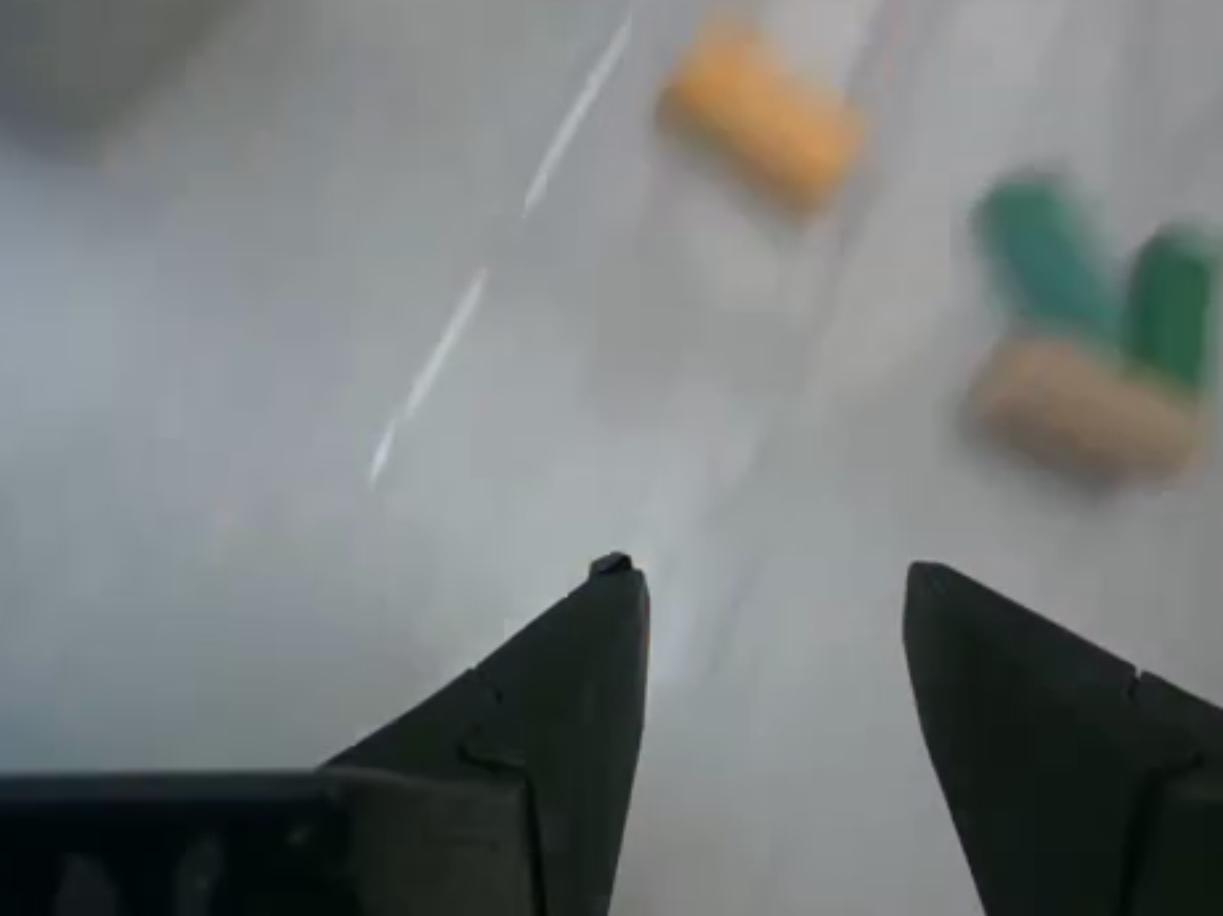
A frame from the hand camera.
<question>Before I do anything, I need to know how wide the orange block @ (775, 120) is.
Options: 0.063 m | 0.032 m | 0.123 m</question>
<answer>0.032 m</answer>
